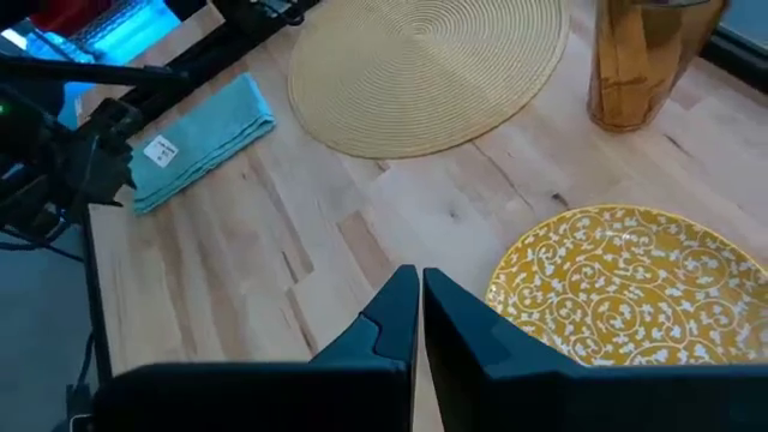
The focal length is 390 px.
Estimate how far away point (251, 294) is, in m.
0.434
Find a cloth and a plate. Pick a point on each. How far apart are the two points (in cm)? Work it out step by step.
Cloth: pixel (231, 120), depth ~ 54.5 cm
Plate: pixel (622, 283), depth ~ 32.3 cm
Gap across the image ~ 45.7 cm
Depth gap = 54.5 - 32.3 = 22.2 cm
Total distance = sqrt(gap across the image**2 + depth gap**2) = sqrt(45.7**2 + 22.2**2) = 50.8 cm
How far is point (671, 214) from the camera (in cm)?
31.9
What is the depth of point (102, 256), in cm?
53.2
